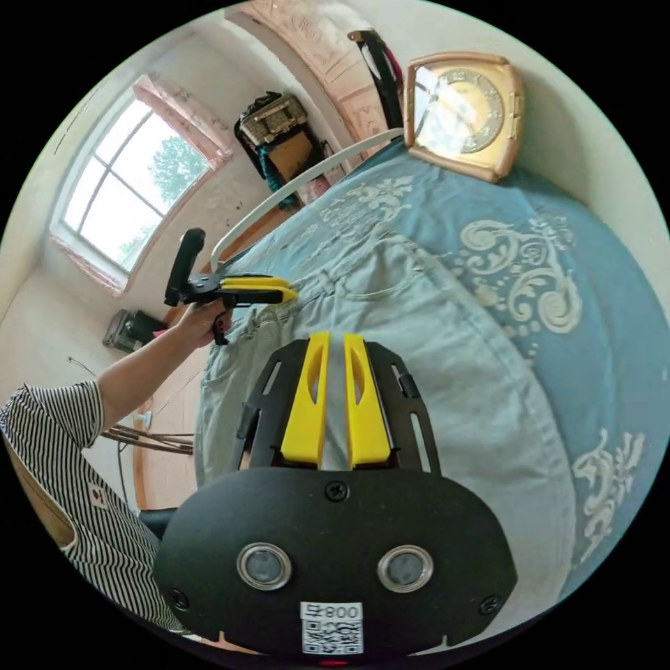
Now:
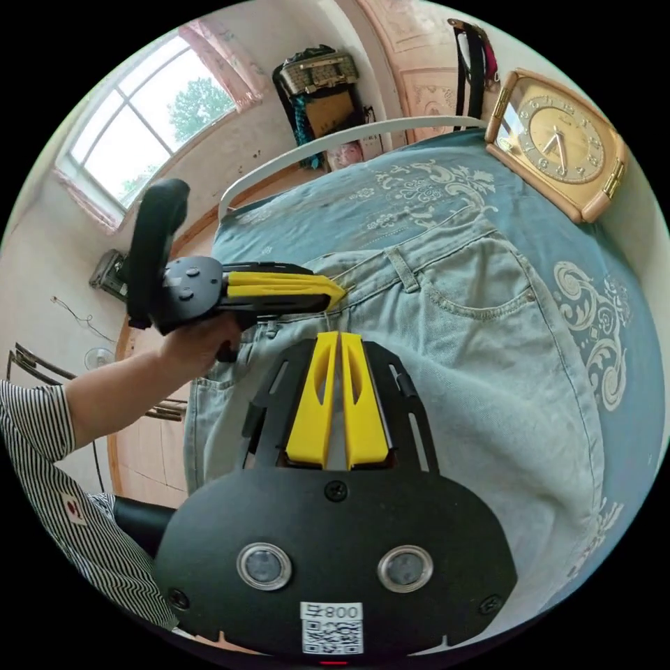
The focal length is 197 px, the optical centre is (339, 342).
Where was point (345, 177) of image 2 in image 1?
[298, 219]
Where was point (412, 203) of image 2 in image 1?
[342, 227]
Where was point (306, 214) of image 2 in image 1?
[273, 256]
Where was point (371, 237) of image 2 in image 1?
[314, 261]
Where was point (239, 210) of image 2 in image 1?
[227, 262]
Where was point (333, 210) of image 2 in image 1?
[290, 249]
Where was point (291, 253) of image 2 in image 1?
hidden
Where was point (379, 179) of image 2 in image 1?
[321, 215]
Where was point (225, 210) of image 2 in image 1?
[216, 264]
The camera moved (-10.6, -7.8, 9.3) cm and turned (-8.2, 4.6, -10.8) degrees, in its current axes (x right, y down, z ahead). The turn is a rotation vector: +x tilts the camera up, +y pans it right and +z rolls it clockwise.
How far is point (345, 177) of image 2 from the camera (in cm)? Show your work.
Match in image 1: (298, 219)
Lens distortion: too large to triangulate
Depth by eye: about 40.8 cm
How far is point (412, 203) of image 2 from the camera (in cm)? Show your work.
Match in image 1: (342, 227)
Lens distortion: too large to triangulate
Depth by eye: about 31.1 cm
